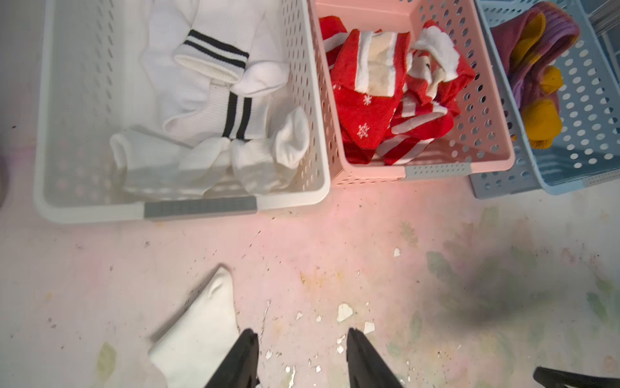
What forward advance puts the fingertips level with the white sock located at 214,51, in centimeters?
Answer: About 25.2 cm
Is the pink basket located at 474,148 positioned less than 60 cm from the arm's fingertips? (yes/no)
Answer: Yes
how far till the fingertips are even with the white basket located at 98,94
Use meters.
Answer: About 0.170 m
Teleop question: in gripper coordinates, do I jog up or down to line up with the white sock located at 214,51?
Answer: Up
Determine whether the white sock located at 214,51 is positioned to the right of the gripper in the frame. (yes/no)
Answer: No
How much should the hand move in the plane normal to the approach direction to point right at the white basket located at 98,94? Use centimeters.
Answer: Left by 19.7 cm; up by 8.5 cm
